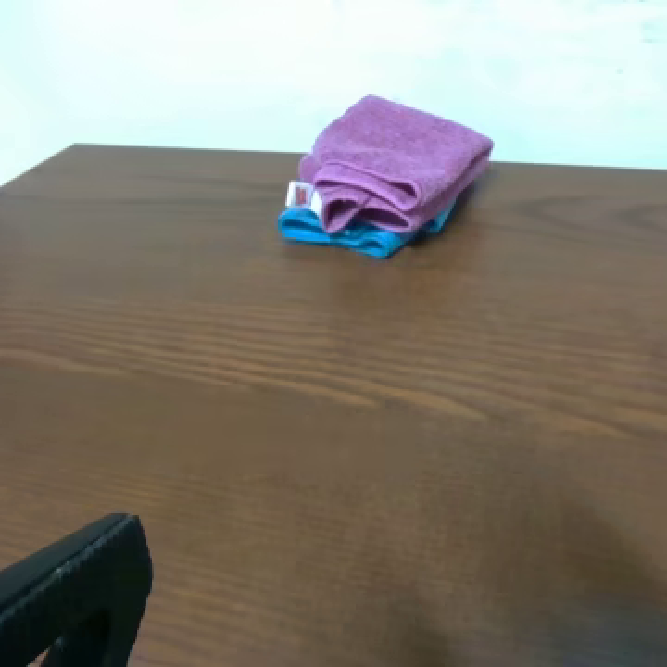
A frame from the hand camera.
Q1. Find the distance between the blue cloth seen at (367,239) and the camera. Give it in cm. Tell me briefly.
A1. It's roughly 46.2 cm from the lens.

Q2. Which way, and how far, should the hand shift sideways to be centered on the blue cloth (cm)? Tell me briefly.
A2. About 4.0 cm to the left.

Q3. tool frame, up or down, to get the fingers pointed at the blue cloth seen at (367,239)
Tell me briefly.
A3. Shift down.

